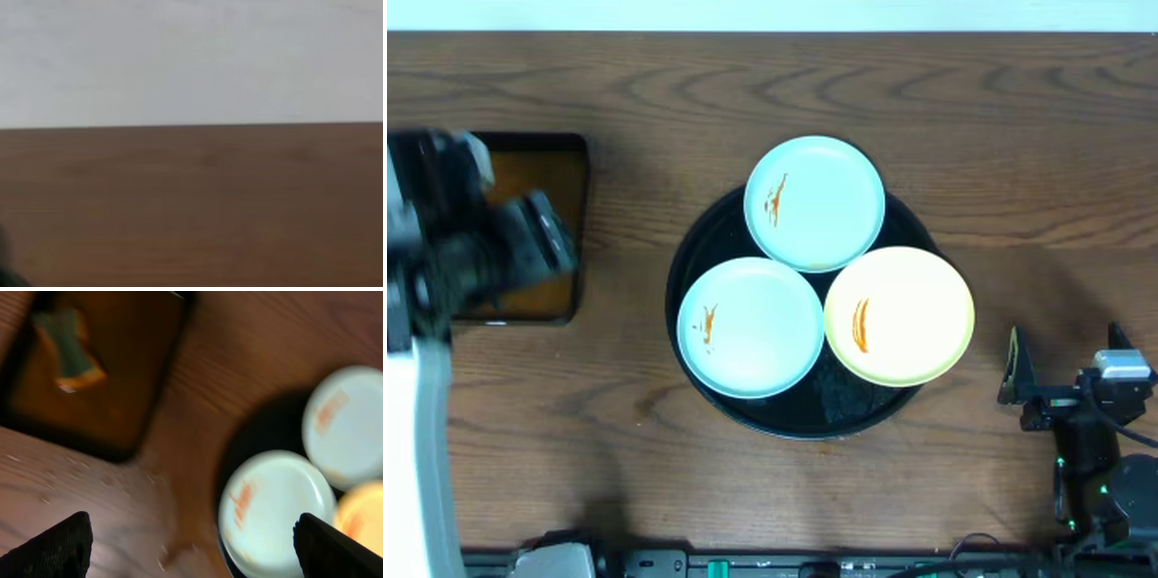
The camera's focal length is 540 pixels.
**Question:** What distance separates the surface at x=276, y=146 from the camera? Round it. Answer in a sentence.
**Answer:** That's 22 inches.

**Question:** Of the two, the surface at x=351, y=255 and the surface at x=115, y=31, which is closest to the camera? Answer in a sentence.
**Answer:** The surface at x=351, y=255 is closer.

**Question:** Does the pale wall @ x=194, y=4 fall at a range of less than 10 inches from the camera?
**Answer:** no

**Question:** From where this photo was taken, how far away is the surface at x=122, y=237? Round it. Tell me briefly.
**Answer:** 17 inches, roughly.

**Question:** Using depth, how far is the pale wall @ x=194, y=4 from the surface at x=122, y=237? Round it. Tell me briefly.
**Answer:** roughly 10 inches

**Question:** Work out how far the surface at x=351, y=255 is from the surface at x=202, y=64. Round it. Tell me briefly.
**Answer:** About 11 inches.

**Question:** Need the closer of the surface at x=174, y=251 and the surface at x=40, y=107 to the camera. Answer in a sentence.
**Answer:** The surface at x=174, y=251 is nearer the lens.

